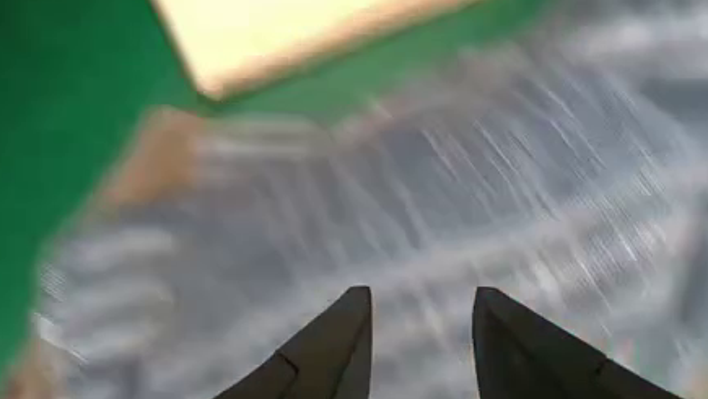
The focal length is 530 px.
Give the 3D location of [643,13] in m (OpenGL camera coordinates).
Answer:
(0.149, 0.095, -0.272)

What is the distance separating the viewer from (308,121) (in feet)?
0.892

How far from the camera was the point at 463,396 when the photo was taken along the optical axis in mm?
249

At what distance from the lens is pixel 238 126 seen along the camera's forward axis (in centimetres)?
26.9

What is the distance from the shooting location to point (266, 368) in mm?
69

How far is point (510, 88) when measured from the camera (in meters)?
0.281

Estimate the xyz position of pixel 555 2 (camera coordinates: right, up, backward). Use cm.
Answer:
(11.1, 10.8, -29.1)

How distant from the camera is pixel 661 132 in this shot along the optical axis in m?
0.280

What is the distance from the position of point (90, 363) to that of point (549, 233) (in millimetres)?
233

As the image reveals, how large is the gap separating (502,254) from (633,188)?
81 millimetres

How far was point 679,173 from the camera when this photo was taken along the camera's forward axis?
278 mm

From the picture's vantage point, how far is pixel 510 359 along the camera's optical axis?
8.2 centimetres

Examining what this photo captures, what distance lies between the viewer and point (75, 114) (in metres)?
0.266

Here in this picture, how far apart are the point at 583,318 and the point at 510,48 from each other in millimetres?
147

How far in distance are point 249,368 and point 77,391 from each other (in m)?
0.080

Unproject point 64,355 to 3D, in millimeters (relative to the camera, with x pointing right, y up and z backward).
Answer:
(-136, -74, -244)

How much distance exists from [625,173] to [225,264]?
21.2 cm

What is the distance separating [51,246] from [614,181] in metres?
0.286
